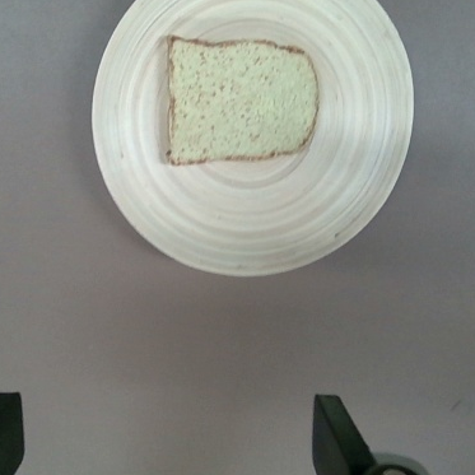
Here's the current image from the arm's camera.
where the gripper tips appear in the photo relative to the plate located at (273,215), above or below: below
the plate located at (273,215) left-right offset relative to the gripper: right by 8.6cm
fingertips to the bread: right by 5.2cm, up by 16.7cm and forward by 31.6cm
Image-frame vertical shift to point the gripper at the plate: up
